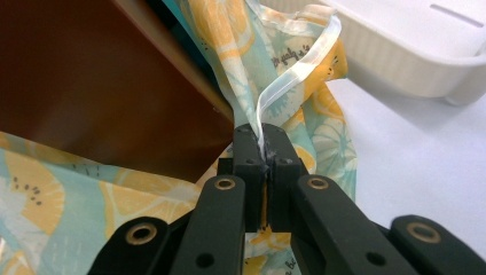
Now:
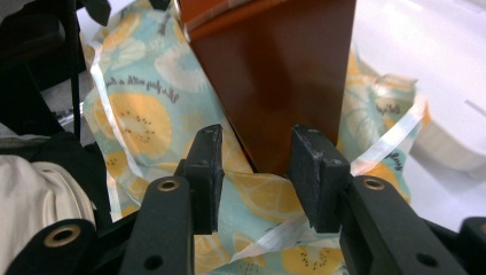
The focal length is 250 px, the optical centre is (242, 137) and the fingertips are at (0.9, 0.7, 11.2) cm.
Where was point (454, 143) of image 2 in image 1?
[415, 59]
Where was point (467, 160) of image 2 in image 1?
[439, 81]
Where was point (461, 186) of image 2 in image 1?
[439, 118]
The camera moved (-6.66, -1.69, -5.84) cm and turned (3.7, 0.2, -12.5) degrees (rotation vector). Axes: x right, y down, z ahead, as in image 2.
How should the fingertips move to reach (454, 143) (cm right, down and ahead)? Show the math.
Same point in image 1: (415, 59)
Lens distortion: small
Corrected for the turn = (415, 59) rotated by (-3.7, -0.2, 12.5) degrees = (422, 115)
Shift in x = 422 - 454 = -32 px
Pixels from centre = 422 - 242 = 180 px
Depth = (focal length * move right - pixels from centre * move ahead) / shift = (250 * (-6.66) - 180 * (-5.84)) / (-32) = (-1665 - (-1051.2)) / (-32) = -613.8 / (-32) = 19.2 cm
Right of the camera ~ 16.5 cm
Down from the camera ~ 0.5 cm
Offset = (right, down, depth) - fingertips = (16.5, 0.5, 19.2) - (0.9, 0.7, 11.2) = (15.6, -0.2, 8.0) cm
Between the fingers? no
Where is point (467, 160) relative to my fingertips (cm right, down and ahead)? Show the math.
Same point in image 1: (439, 81)
Lens distortion: small
Corrected for the turn = (439, 81) rotated by (-3.7, -0.2, 12.5) degrees = (442, 141)
Shift in x = 442 - 467 = -25 px
Pixels from centre = 442 - 242 = 200 px
Depth = (focal length * move right - pixels from centre * move ahead) / shift = (250 * (-6.66) - 200 * (-5.84)) / (-25) = (-1665 - (-1168)) / (-25) = -497 / (-25) = 19.9 cm
Right of the camera ~ 18.1 cm
Down from the camera ~ 1.9 cm
Offset = (right, down, depth) - fingertips = (18.1, 1.9, 19.9) - (0.9, 0.7, 11.2) = (17.2, 1.2, 8.7) cm
Between the fingers? no
